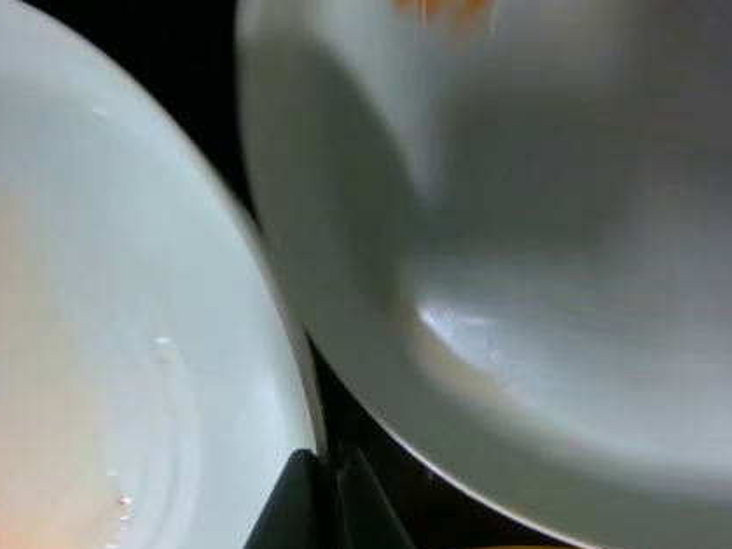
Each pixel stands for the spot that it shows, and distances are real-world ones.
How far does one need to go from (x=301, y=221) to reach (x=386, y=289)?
0.025 meters

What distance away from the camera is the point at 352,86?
121 millimetres

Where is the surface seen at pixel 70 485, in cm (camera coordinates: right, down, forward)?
(-7.7, 5.5, 14.0)

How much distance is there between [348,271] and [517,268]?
3.8 centimetres

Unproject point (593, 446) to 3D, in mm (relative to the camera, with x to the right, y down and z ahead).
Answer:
(52, 40, 134)

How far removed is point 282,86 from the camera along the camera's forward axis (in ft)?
0.377

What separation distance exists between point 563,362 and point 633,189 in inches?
1.61

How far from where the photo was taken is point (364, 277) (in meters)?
0.130

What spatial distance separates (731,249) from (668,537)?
0.062m

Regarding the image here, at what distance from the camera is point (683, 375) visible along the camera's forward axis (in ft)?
0.429

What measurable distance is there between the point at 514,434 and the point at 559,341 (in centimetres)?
2.4

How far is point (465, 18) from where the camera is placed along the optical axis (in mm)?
117

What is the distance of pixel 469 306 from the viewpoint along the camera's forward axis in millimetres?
134

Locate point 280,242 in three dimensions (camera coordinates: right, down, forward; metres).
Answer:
(-0.019, -0.007, 0.122)

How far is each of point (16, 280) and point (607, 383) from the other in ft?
0.472

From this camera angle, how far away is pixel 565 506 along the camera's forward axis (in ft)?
0.426

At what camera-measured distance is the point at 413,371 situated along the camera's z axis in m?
0.132

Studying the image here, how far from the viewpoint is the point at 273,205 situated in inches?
4.75
